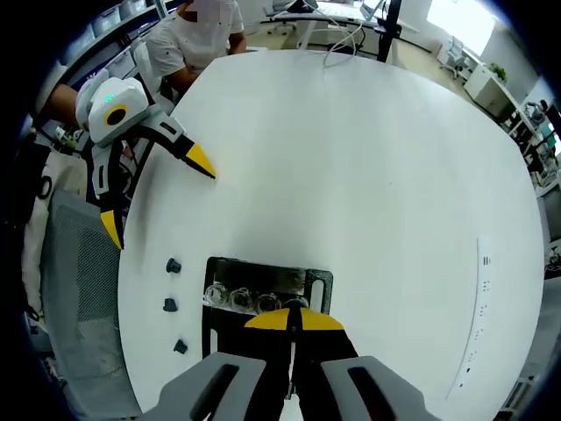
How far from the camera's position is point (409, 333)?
6.46 inches

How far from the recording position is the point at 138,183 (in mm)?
238

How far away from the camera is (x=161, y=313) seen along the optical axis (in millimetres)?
184

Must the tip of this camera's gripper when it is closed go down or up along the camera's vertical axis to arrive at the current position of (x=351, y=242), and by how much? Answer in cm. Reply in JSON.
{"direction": "up", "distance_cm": 4.0}

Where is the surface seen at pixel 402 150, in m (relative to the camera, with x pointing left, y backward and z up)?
(-0.172, -0.230, 0.110)

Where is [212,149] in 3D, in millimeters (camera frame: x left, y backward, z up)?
(114, -242, 108)

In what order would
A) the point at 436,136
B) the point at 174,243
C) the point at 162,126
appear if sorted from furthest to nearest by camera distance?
the point at 436,136
the point at 174,243
the point at 162,126

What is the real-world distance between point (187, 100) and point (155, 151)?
0.451ft

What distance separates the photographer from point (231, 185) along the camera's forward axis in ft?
0.736

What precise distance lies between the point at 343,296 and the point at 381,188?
0.140 m

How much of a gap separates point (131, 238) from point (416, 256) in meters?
0.410

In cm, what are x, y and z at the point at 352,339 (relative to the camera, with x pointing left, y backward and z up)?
(-7.0, -17.0, -13.1)

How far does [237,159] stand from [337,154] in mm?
134

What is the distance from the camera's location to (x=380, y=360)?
0.159 metres

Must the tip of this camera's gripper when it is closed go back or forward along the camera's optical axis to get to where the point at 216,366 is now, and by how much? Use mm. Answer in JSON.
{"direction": "back", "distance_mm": 78}

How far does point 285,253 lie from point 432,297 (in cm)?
20.2

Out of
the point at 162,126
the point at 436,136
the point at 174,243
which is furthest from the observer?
the point at 436,136

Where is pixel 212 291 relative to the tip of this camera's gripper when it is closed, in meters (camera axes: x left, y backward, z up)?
(0.070, -0.016, 0.003)

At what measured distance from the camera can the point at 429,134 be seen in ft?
0.784

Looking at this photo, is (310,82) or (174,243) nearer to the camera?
(174,243)

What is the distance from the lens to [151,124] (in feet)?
0.515

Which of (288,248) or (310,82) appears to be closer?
(288,248)

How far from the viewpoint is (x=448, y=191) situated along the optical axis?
209 mm

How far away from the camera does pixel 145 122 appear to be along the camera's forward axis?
15.3 cm

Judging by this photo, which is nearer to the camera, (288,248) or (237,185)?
(288,248)

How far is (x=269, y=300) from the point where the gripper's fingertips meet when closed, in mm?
23

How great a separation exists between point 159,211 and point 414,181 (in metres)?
0.368
